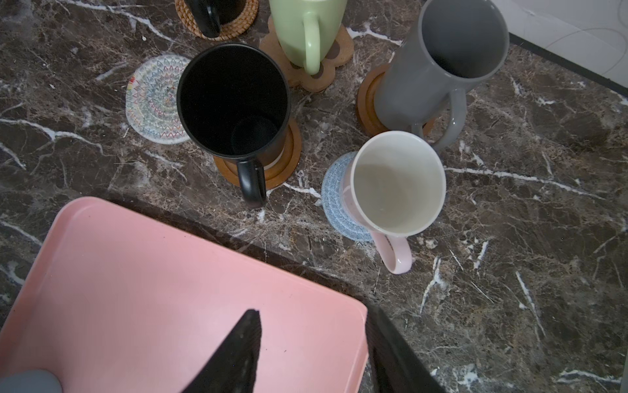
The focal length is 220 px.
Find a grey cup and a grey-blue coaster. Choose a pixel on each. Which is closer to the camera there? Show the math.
Grey cup: at (452, 52), depth ≈ 22.8 cm
Grey-blue coaster: at (341, 221), depth ≈ 27.6 cm
Depths: 22.8 < 27.6
Closer to the camera: grey cup
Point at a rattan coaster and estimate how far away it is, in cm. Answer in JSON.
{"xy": [232, 29], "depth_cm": 29.1}
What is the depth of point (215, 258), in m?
0.26
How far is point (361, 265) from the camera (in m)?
0.28
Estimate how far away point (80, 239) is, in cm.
25.1
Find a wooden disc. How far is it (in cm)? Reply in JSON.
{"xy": [278, 174], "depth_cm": 27.1}
